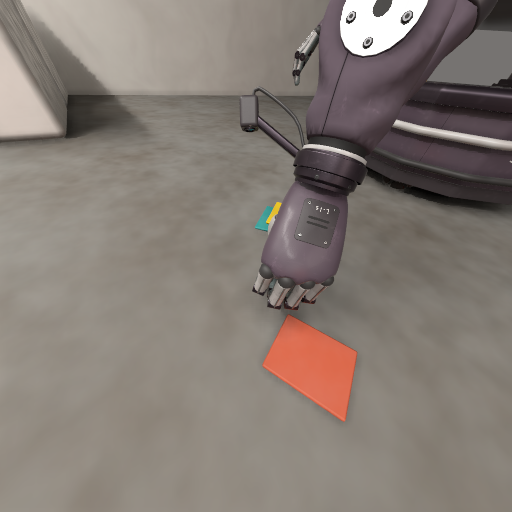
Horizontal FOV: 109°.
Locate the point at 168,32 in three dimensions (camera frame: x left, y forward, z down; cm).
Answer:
(79.2, 165.2, -202.4)

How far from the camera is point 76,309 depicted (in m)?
0.26

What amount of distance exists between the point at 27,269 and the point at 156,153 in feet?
1.92

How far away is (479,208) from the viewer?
546 mm

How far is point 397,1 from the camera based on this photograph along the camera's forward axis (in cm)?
10.5

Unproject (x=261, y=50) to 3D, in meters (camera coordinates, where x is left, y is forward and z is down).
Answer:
(-0.064, 2.120, -2.388)

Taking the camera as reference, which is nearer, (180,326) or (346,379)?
(346,379)

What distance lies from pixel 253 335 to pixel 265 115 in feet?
5.50

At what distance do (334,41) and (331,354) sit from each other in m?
0.30

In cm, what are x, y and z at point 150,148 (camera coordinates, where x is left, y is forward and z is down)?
(43.0, 74.4, -43.8)

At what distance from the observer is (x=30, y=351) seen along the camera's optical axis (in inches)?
8.68

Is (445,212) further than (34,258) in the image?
Yes

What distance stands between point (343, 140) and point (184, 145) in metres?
0.85

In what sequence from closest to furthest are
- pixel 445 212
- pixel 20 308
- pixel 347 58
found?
pixel 347 58
pixel 20 308
pixel 445 212

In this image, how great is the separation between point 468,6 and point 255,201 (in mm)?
396

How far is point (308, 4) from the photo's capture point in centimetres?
210.3

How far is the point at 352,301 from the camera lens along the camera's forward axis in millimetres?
296

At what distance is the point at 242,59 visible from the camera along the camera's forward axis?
207.2cm

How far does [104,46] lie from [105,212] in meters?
2.16

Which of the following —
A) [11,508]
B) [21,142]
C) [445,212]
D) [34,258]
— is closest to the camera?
[11,508]

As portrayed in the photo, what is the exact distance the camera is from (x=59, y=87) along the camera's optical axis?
114.8 cm

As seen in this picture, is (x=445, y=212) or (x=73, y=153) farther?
(x=73, y=153)

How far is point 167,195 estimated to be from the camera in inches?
19.42
